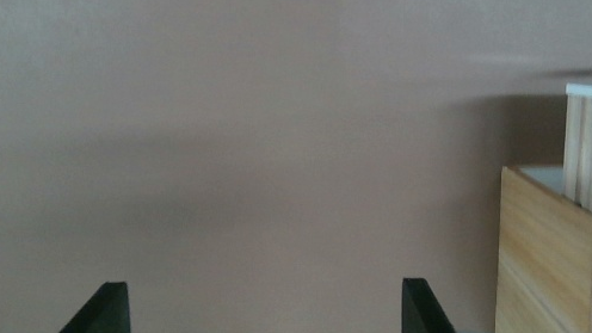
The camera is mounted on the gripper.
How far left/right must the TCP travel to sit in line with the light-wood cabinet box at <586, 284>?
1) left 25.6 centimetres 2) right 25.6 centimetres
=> 2) right 25.6 centimetres
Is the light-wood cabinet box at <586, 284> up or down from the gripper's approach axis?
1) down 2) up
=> 1) down
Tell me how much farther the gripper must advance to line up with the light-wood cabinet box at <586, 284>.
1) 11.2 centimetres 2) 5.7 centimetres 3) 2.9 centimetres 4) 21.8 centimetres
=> 4) 21.8 centimetres
